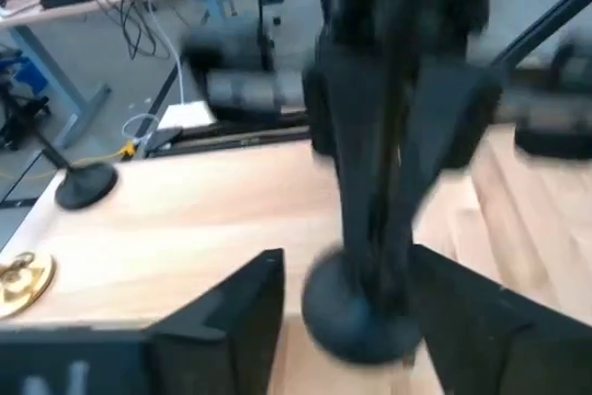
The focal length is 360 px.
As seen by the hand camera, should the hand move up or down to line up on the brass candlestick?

The gripper should go down.

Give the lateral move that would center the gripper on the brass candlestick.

For the brass candlestick: 28.0cm left.

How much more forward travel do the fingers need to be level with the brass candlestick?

Estimated 17.2cm.

